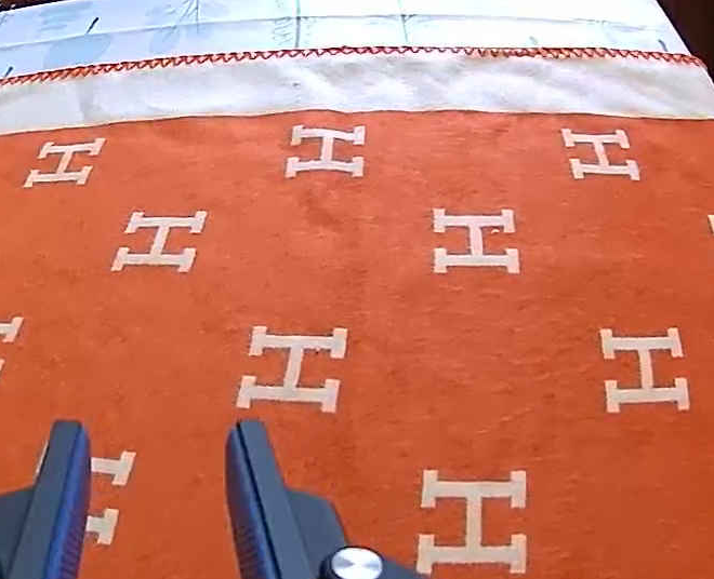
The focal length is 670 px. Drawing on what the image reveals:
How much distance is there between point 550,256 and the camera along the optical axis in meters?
0.348

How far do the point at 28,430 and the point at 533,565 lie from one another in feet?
0.794

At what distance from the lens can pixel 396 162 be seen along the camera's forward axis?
0.392 m

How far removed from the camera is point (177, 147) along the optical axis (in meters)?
0.408

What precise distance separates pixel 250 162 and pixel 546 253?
184 mm

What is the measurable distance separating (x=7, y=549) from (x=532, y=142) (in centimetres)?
38.4

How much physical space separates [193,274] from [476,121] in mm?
206

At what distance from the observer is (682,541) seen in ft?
0.835

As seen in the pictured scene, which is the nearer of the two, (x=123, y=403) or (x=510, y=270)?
(x=123, y=403)

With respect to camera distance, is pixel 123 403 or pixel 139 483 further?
pixel 123 403

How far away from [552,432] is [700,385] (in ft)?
0.286

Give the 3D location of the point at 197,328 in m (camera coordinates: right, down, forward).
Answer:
(-0.080, 0.020, 0.325)

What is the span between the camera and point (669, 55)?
1.512 feet

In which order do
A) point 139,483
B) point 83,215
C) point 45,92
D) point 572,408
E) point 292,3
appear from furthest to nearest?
point 292,3
point 45,92
point 83,215
point 572,408
point 139,483

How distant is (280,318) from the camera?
0.327 meters

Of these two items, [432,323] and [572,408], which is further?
[432,323]

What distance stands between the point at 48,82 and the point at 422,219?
1.051ft

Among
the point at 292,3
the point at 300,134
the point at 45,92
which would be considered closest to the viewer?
the point at 300,134

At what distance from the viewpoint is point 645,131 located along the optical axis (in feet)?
1.338

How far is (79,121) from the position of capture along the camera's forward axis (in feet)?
1.417

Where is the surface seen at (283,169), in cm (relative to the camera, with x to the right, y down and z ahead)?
(-4.3, -7.2, 39.1)

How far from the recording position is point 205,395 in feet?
0.989

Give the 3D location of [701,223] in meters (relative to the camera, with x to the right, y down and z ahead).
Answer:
(0.213, -0.036, 0.361)
